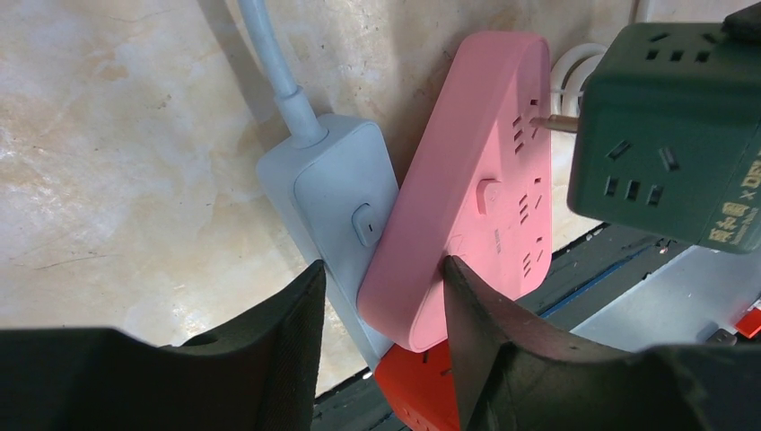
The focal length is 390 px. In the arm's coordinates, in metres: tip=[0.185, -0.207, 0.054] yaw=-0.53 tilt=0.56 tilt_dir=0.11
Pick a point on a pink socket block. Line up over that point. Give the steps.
Pink socket block: pixel (471, 213)
Where the gripper would land: (375, 252)
Offset right in the picture ≈ 0.036 m
Offset up in the picture ≈ 0.015 m
Picture right, in the arm's axes = (cos(yaw), sin(yaw)) = (cos(-0.53), sin(-0.53)) = (0.863, -0.506)
Picture up, in the arm's axes = (-sin(yaw), cos(yaw)) = (0.506, 0.863)
Move = offset right × picture right + offset up × picture up = 0.036 × (0.863, -0.506) + 0.015 × (0.506, 0.863) = (0.039, -0.005) m
Goal = tip + move = (0.185, -0.207) + (0.039, -0.005) = (0.224, -0.212) m
Distance to move = √(0.039² + (-0.005)²) = 0.039 m
Lined up before the move (within 0.02 m)? 0.039 ≥ 0.02, so no
